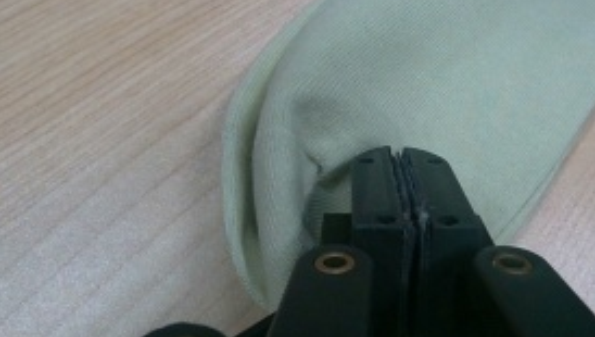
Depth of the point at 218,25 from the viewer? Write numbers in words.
one hundred thirty-two millimetres

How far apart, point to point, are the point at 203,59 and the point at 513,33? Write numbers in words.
eighty-one millimetres

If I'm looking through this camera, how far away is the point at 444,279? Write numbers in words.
seventy-three millimetres

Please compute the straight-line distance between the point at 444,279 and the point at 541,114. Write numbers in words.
sixty millimetres

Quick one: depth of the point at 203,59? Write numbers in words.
one hundred twenty-eight millimetres

